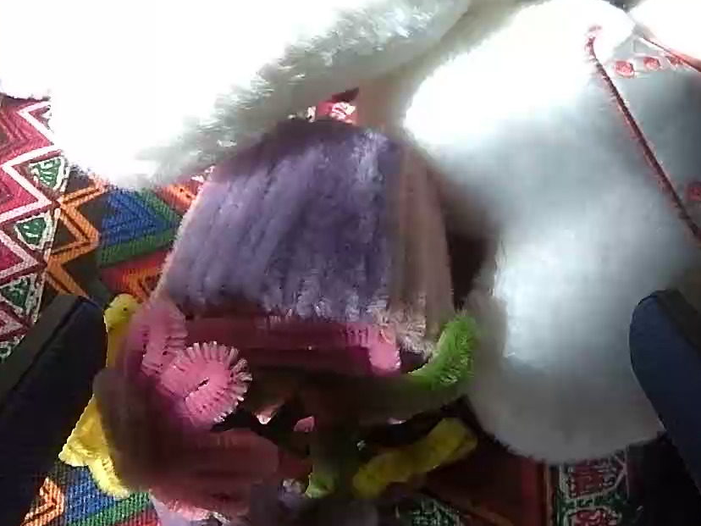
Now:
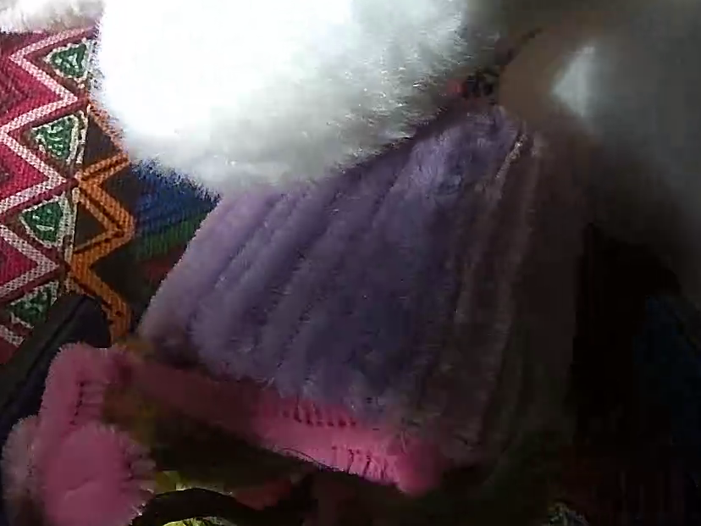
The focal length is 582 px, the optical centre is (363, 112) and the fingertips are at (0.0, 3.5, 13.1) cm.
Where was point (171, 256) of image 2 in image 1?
[128, 260]
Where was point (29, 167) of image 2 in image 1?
[25, 191]
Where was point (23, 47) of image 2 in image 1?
[27, 106]
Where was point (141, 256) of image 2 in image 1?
[102, 261]
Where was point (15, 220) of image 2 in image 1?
[11, 228]
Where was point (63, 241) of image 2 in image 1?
[44, 245]
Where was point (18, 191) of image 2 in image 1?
[15, 208]
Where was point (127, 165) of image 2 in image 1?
[98, 194]
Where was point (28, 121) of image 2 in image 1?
[27, 159]
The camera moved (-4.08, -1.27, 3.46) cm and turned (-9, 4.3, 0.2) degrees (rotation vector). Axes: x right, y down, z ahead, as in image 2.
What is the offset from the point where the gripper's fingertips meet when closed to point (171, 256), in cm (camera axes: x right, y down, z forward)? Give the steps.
In image 1: (128, 260)
Lens distortion: too large to triangulate
Depth by eye: about 12.6 cm
Right of the camera: about -4.4 cm
Down from the camera: about 3.3 cm
Offset = (right, down, depth) - fingertips = (-4.4, 3.3, 12.6) - (0.0, 3.5, 13.1) = (-4.4, -0.2, -0.5) cm
Between the fingers? maybe
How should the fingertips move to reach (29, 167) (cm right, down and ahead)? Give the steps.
In image 1: (25, 191)
Lens distortion: too large to triangulate
Depth by eye: about 12.2 cm
Right of the camera: about -7.9 cm
Down from the camera: about 1.3 cm
Offset = (right, down, depth) - fingertips = (-7.9, 1.3, 12.2) - (0.0, 3.5, 13.1) = (-7.9, -2.2, -0.9) cm
Between the fingers? no
